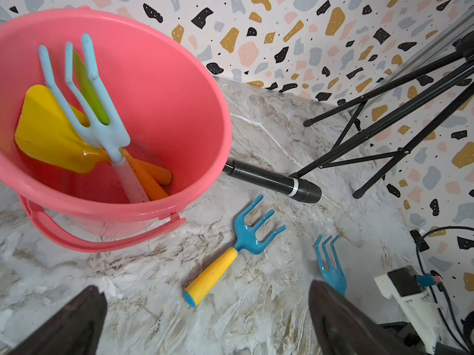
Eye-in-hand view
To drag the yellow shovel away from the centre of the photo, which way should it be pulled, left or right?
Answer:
Left.
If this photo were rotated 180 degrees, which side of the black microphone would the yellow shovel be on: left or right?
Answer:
Right.
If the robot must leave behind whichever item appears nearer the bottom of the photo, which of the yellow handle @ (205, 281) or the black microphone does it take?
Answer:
The black microphone.
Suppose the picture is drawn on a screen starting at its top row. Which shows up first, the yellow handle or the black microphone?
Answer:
The black microphone.
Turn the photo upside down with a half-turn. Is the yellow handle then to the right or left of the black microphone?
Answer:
Right.
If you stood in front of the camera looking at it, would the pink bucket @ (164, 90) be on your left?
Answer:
No.
